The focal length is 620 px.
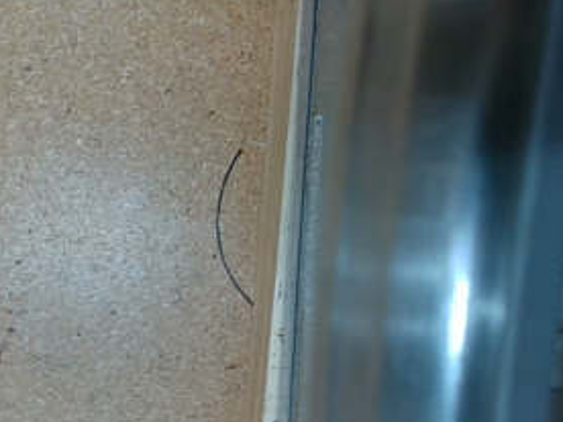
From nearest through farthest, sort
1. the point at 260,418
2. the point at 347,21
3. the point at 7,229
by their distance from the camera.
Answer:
the point at 347,21
the point at 260,418
the point at 7,229

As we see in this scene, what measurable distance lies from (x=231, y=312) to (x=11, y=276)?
3.98 inches

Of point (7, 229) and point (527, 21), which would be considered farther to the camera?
point (7, 229)

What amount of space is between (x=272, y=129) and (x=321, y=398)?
120 millimetres

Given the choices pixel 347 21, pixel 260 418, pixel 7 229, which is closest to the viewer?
pixel 347 21

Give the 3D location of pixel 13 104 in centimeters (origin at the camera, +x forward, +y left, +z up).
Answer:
(27.4, 11.7, 4.6)

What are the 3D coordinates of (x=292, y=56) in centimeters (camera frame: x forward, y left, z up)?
(22.3, -0.4, 5.6)

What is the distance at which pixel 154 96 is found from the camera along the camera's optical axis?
28.3 centimetres

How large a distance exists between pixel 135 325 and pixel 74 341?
0.028 m

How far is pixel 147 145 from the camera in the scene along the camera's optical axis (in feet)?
0.937

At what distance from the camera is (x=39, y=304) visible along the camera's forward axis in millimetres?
287

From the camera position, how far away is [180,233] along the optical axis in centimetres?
29.3

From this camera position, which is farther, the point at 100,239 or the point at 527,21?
the point at 100,239

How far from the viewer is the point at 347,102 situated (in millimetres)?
222

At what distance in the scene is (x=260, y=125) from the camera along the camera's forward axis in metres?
0.294

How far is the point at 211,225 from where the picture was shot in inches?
11.61

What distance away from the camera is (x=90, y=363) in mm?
294

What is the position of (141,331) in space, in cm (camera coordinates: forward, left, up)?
(29.6, 6.6, -5.7)

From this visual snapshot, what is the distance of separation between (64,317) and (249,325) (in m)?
0.086

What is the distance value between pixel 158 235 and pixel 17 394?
0.097 metres

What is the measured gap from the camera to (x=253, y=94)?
291 millimetres

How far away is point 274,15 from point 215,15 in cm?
2.7

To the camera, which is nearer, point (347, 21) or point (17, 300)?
point (347, 21)
